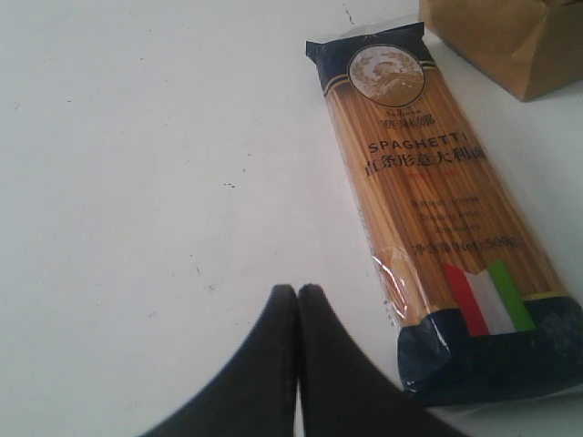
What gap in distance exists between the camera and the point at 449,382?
0.487 feet

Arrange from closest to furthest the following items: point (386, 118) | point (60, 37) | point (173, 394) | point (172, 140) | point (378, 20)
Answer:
1. point (173, 394)
2. point (386, 118)
3. point (172, 140)
4. point (378, 20)
5. point (60, 37)

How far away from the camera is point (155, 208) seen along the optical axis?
1.042ft

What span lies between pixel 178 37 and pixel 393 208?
0.360m

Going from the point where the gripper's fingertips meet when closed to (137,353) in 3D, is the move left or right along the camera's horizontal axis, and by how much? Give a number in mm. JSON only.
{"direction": "left", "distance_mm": 85}

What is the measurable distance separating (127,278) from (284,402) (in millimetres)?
238

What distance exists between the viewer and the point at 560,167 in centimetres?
27.3

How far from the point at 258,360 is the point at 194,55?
1.372 ft

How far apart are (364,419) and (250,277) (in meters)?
0.208

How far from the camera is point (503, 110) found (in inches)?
12.35

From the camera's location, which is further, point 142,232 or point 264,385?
point 142,232

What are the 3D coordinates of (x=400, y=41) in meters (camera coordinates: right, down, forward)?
(0.083, -0.118, 0.340)

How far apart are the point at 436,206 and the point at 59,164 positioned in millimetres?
304

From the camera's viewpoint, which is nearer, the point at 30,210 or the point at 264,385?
the point at 264,385

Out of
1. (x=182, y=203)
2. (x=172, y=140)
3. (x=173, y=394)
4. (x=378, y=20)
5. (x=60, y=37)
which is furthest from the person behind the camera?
(x=60, y=37)

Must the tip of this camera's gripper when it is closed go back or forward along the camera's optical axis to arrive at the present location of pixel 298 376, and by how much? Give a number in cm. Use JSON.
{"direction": "back", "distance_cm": 2.8}

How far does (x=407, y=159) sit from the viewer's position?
0.243m

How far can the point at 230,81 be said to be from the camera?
1.342ft

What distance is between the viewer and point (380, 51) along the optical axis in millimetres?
333

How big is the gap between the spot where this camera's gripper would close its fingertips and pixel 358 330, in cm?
12.7

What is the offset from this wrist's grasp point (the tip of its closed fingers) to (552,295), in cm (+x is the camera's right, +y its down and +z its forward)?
(9.3, 0.3, 4.3)

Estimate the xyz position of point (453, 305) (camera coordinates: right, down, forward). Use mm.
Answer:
(59, 38, 162)

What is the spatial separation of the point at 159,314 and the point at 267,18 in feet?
1.113

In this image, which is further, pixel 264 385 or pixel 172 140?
pixel 172 140

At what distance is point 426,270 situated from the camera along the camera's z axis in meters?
0.176

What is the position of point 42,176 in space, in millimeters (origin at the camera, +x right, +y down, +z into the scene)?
(-198, -18, 364)

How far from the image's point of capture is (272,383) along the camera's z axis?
7.2 cm
